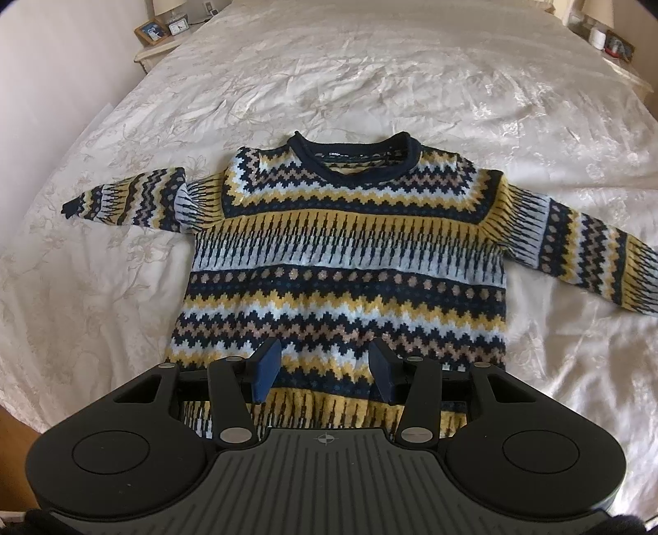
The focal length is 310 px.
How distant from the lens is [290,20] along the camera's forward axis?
79.8 cm

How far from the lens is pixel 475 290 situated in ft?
1.02

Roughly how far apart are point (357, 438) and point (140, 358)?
1.195ft

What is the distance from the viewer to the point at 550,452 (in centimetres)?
4.5

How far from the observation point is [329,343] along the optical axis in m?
0.30

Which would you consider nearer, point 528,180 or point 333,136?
point 528,180

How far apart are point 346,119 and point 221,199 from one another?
248mm

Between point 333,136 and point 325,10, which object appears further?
point 325,10

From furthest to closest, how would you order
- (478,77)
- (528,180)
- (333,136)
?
(478,77) → (333,136) → (528,180)

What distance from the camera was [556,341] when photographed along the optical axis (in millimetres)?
275

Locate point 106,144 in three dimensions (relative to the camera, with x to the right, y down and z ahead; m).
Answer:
(-0.544, -0.321, 0.564)

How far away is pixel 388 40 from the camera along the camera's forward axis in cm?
63.2

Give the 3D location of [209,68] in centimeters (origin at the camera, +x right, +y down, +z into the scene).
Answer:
(-32.9, -58.3, 67.8)

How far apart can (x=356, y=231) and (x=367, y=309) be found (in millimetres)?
103

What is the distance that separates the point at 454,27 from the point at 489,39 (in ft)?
0.39

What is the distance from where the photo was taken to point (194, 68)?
0.70 meters

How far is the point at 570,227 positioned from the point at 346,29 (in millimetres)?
818

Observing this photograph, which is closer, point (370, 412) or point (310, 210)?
point (370, 412)

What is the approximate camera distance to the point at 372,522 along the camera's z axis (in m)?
0.04

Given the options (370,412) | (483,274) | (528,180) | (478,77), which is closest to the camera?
(370,412)

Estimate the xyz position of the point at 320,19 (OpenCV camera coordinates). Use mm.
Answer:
(-20, -860, 767)

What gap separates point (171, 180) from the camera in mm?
425

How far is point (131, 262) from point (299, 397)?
1.066 ft
